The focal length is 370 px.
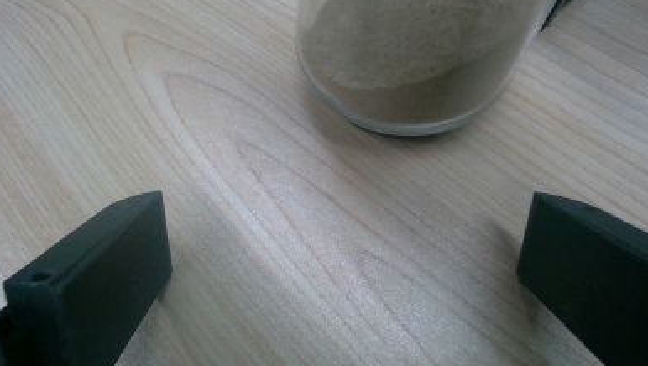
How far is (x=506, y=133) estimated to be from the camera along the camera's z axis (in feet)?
0.43

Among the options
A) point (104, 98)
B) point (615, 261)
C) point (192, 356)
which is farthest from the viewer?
point (104, 98)

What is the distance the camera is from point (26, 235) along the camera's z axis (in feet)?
0.35

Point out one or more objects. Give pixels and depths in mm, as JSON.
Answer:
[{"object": "brown jar", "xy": [408, 56], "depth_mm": 97}]

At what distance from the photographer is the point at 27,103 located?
12.4cm

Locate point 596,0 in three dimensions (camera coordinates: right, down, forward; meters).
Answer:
(0.119, -0.080, 0.162)

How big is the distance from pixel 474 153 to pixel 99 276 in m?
0.11

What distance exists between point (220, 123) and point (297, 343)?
7.5 cm

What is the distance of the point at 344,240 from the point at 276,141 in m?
0.04

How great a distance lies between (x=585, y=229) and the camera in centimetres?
7.2

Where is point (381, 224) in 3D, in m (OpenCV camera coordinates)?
(0.018, 0.013, 0.114)

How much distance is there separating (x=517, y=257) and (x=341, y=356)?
0.06m

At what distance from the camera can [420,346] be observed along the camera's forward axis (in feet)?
0.33

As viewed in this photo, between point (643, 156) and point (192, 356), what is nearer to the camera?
point (192, 356)

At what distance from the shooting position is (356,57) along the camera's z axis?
0.339 feet

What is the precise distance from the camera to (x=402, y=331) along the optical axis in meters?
0.10

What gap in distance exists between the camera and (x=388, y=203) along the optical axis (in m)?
0.12

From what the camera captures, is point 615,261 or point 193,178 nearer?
point 615,261
